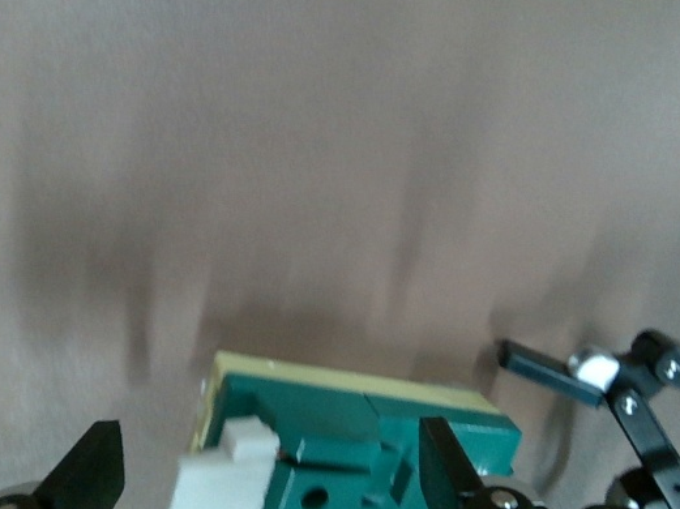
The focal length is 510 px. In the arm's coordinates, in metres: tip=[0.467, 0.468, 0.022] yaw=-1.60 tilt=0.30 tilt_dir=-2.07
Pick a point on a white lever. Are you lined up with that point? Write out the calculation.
White lever: pixel (226, 493)
Where the gripper would land: (271, 427)
Offset right in the image ≈ -0.018 m
Offset up in the image ≈ -0.005 m
Image right, in the arm's axes = (cos(yaw), sin(yaw)) = (cos(-1.60), sin(-1.60)) = (-0.029, -1.000)
Image up, in the arm's axes = (-sin(yaw), cos(yaw)) = (1.000, -0.029)
Move = offset right * image right + offset up * image up = -0.018 * (-0.029, -1.000) + (-0.005) * (1.000, -0.029) = (-0.004, 0.018) m
New position = tip + move = (0.467, 0.468) + (-0.004, 0.018) = (0.463, 0.486) m
Length of the move = sqrt((-0.004)^2 + 0.018^2) = 0.018 m
Lined up (within 0.02 m)? 0.018 < 0.02, so yes
